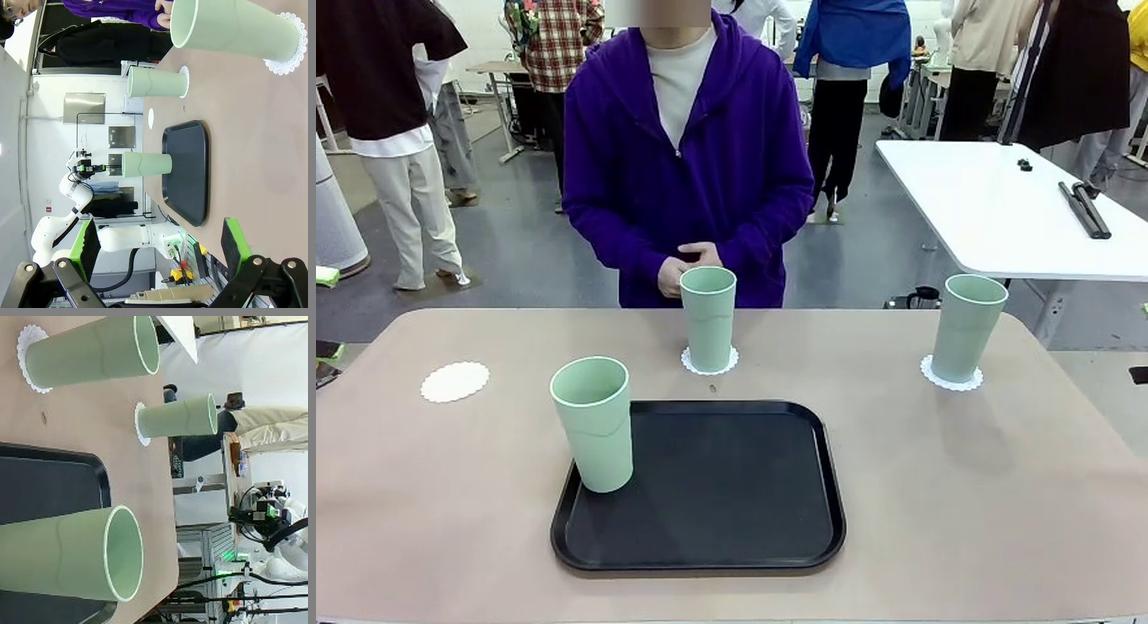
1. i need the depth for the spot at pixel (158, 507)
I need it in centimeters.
110.1 centimetres
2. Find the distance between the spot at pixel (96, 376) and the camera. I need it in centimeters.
53.6 centimetres
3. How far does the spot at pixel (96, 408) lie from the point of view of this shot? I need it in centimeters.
77.2 centimetres
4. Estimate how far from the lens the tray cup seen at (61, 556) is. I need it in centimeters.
35.8 centimetres
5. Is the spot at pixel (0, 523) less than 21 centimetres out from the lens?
No
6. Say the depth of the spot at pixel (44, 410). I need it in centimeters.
59.5 centimetres
